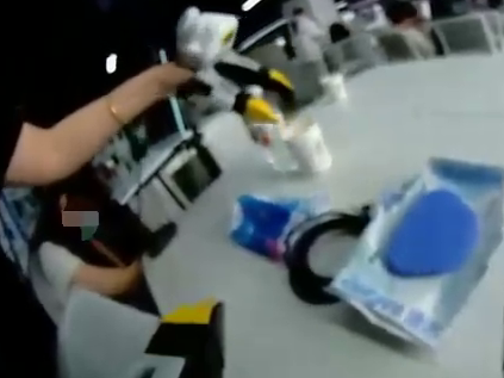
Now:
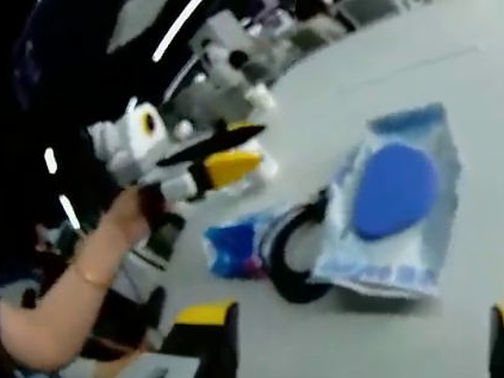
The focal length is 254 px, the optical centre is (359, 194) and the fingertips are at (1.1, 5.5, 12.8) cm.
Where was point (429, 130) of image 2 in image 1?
[485, 190]
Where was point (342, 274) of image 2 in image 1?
[359, 296]
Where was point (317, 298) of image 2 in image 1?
[326, 306]
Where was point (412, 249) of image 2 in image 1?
[430, 298]
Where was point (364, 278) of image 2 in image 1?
[378, 308]
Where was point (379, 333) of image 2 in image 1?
[380, 365]
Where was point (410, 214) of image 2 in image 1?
[440, 264]
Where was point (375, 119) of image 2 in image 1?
[438, 159]
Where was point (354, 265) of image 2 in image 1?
[373, 291]
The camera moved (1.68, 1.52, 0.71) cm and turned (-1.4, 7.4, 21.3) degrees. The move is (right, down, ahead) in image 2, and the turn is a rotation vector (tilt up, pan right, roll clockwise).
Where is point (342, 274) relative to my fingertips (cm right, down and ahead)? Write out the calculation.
Match in image 1: (359, 296)
Lens distortion: too large to triangulate
Depth ≈ 18.2 cm
Right of the camera ≈ -1.3 cm
Down from the camera ≈ 5.9 cm
Offset = (right, down, depth) - fingertips = (-1.3, 5.9, 18.2) - (1.1, 5.5, 12.8) = (-2.4, 0.4, 5.4) cm
Between the fingers? no
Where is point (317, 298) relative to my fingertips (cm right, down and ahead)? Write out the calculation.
Match in image 1: (326, 306)
Lens distortion: too large to triangulate
Depth ≈ 22.1 cm
Right of the camera ≈ -4.0 cm
Down from the camera ≈ 9.7 cm
Offset = (right, down, depth) - fingertips = (-4.0, 9.7, 22.1) - (1.1, 5.5, 12.8) = (-5.1, 4.2, 9.3) cm
Between the fingers? no
